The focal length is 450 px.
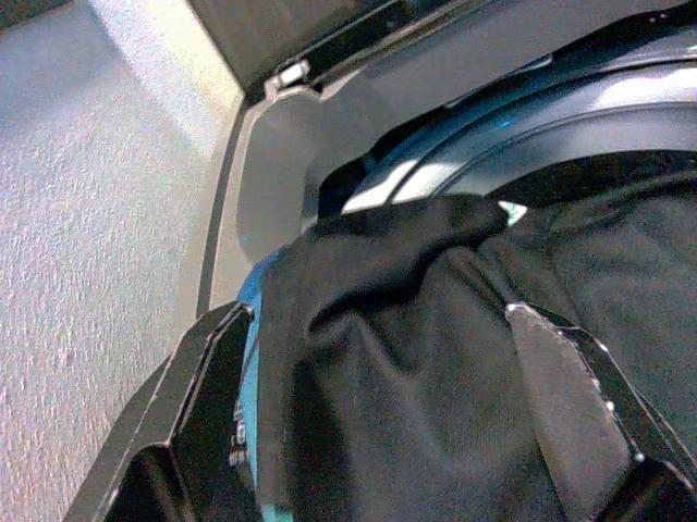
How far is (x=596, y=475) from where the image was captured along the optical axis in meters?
0.075

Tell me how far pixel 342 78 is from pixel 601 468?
0.348m

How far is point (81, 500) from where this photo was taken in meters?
0.060

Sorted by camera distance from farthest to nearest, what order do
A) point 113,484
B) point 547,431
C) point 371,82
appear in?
point 371,82 → point 547,431 → point 113,484

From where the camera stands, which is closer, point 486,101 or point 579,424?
point 579,424

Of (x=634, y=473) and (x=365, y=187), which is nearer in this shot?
(x=634, y=473)

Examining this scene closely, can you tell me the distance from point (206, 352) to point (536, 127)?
1.403 ft

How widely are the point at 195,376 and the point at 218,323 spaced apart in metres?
0.016

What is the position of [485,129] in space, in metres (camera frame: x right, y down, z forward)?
(0.132, -0.129, 0.441)

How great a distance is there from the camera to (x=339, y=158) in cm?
41.9

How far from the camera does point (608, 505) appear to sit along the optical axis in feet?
0.246

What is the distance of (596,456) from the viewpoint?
0.075 m

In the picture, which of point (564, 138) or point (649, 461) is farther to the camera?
point (564, 138)

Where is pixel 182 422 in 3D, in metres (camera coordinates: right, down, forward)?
(-0.027, 0.026, 0.071)

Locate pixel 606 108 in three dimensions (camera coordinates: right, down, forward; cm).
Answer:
(23.0, -13.7, 40.0)

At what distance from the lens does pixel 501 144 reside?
0.445 m

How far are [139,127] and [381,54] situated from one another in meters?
0.264

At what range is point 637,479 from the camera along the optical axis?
0.067 metres

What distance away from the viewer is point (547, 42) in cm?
35.8

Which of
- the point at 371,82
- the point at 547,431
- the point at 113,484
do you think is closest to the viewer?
the point at 113,484

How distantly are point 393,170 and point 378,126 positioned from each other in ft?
0.161

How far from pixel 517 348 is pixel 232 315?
0.234 feet

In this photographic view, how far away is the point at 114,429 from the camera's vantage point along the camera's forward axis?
0.229ft
